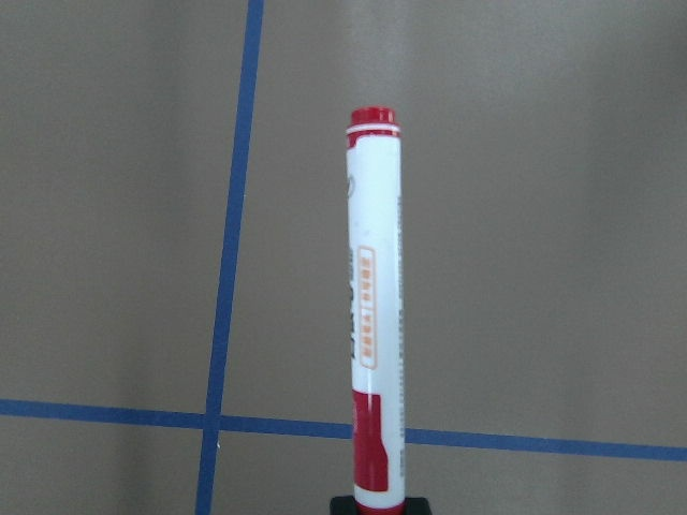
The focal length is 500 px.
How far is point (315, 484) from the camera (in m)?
0.334
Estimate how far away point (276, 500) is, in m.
0.331
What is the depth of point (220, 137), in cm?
32.2
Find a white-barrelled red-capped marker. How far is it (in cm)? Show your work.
Position in the image: (373, 156)
Opposite edges: (351, 311), (401, 310)
Size in the image = sqrt((401 - 351)^2 + (311 - 310)^2) = 50 px
Real size ≈ 1.3 cm
Depth = focal length * real size / size in the image = 500 * 1.3 / 50 = 13.0 cm
